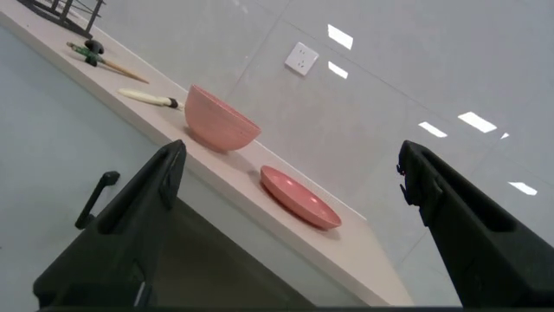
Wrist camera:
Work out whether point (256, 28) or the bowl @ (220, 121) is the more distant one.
Point (256, 28).

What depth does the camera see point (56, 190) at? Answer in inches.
Approx. 17.7 inches.

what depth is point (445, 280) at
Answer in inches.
Approx. 33.4 inches.

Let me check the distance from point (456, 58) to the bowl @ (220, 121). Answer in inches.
Approx. 29.7 inches.

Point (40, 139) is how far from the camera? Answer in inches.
Approx. 17.9 inches.

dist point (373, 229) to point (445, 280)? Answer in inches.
Approx. 10.1 inches.

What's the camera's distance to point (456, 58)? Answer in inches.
Approx. 31.7 inches.

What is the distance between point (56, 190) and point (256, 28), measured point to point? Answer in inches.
Approx. 30.3 inches.

